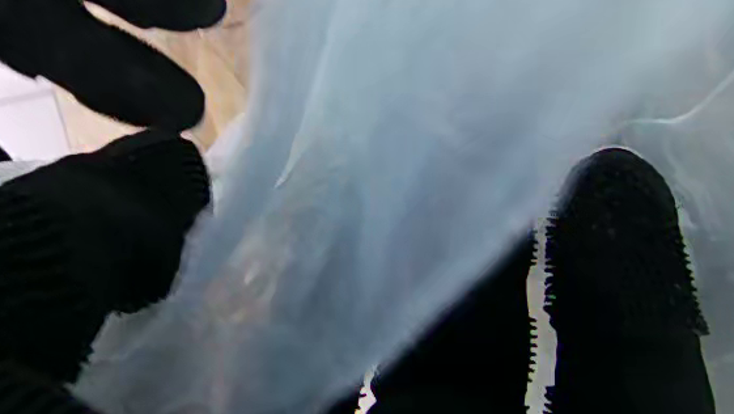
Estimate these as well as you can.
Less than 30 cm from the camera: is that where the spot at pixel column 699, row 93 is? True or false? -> True
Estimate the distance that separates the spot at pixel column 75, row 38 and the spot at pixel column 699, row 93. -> 0.12 m
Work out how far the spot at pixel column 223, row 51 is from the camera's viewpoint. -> 0.26 m
